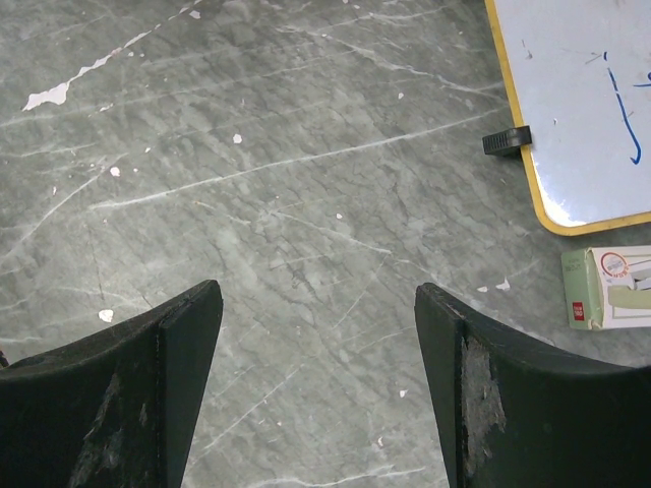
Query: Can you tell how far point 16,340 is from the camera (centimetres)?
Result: 28.0
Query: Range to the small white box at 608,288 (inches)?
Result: 10.0
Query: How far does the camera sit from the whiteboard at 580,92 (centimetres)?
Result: 26.5
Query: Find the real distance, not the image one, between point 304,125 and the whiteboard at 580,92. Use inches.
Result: 7.6
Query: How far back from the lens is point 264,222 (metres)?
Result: 0.296
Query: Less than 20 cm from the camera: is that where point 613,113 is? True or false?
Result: False
